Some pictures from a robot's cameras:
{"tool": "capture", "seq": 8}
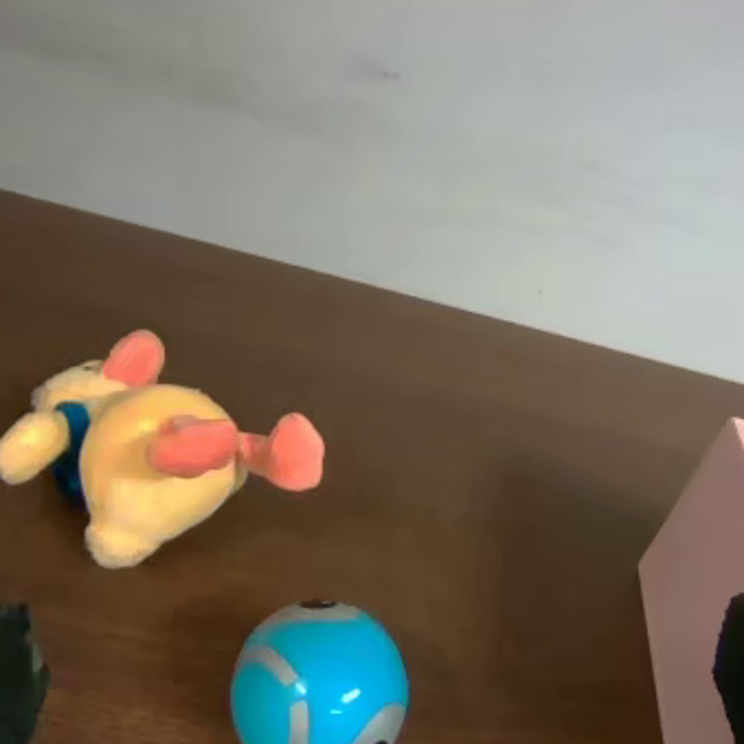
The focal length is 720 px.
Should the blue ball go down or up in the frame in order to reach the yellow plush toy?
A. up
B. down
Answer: A
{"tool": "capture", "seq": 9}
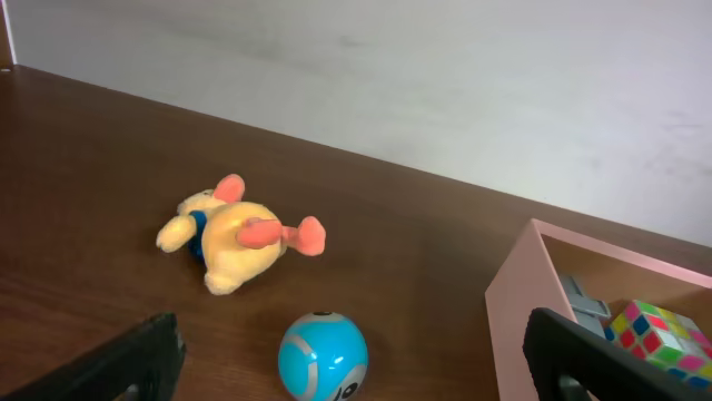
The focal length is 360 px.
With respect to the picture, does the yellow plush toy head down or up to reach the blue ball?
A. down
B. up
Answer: A
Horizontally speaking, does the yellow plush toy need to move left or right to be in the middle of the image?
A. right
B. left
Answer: A
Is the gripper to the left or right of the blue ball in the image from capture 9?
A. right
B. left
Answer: A
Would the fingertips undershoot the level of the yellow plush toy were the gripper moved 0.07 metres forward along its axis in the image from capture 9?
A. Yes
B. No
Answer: A
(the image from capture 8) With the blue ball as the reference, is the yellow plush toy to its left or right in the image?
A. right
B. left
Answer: B
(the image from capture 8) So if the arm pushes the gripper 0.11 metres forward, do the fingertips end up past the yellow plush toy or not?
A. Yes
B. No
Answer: B
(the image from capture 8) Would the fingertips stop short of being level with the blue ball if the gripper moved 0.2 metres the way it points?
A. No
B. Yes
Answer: A
